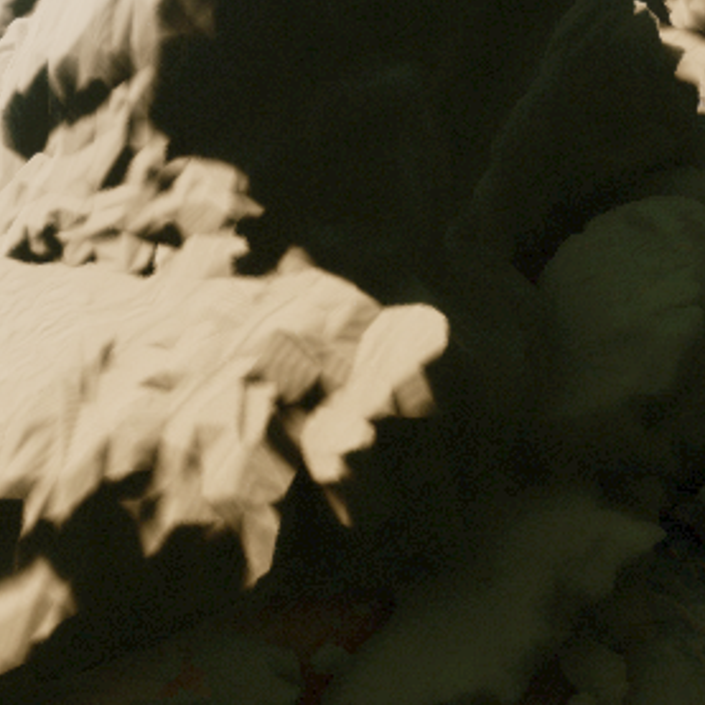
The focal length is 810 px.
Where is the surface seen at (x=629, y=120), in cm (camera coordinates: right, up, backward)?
(628, 537, -2133)

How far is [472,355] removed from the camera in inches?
441

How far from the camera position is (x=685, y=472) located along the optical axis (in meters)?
14.2

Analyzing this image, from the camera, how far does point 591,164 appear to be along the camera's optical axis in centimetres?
2035

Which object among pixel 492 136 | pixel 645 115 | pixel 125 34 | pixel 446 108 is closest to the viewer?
pixel 125 34

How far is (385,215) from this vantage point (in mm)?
12219

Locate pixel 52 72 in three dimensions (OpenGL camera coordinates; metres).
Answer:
(-5.52, 5.10, -14.48)

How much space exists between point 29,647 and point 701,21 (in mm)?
28011

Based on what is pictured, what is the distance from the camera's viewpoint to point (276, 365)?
36.6 ft

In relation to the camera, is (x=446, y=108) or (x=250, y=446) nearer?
(x=250, y=446)

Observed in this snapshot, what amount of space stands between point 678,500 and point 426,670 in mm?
5110

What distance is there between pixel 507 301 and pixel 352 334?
14.8 ft

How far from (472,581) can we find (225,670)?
3949mm

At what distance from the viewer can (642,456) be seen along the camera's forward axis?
14.0 meters

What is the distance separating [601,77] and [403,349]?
12840 millimetres

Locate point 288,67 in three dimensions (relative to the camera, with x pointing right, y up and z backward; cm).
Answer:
(-103, 420, -1247)

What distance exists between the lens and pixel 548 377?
1470 centimetres

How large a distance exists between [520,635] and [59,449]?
6848mm

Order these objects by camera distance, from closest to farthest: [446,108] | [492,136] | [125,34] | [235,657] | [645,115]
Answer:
1. [235,657]
2. [125,34]
3. [446,108]
4. [492,136]
5. [645,115]

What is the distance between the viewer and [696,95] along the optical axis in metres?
24.5

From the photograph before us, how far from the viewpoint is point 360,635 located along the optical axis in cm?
1229

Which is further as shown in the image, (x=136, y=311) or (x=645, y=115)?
(x=645, y=115)

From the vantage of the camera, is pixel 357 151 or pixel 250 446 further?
pixel 357 151
